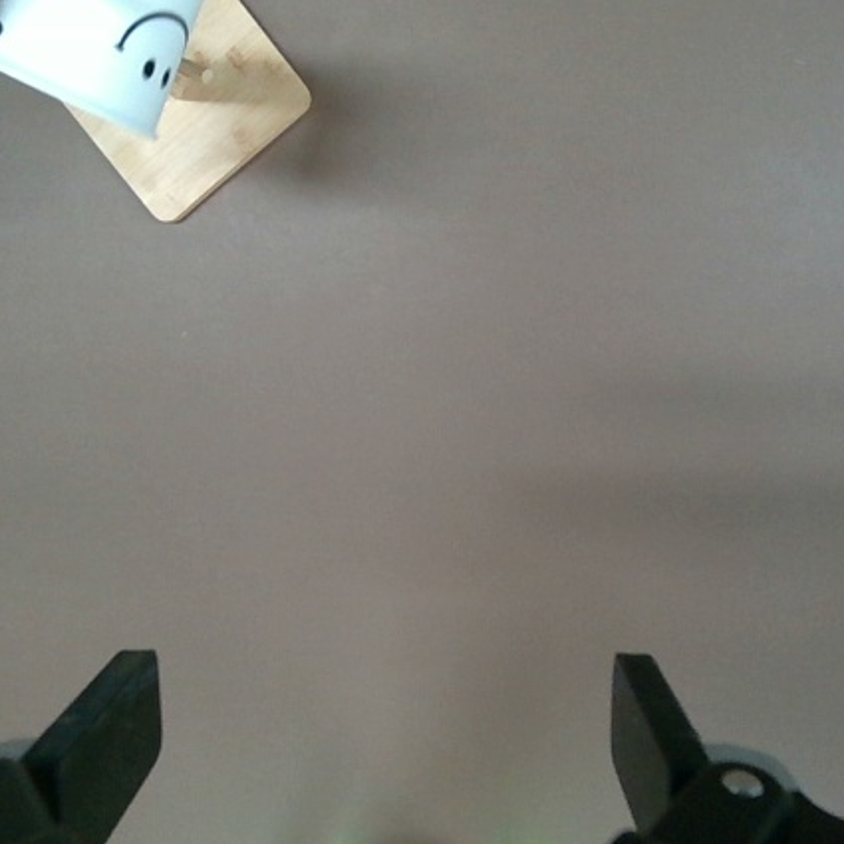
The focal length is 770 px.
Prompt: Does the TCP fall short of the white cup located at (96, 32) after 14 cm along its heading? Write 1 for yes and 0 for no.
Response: 1

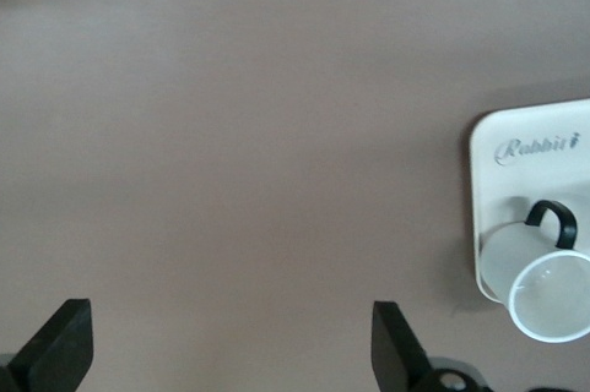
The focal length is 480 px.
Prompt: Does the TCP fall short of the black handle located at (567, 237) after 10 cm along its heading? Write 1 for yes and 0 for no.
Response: 1

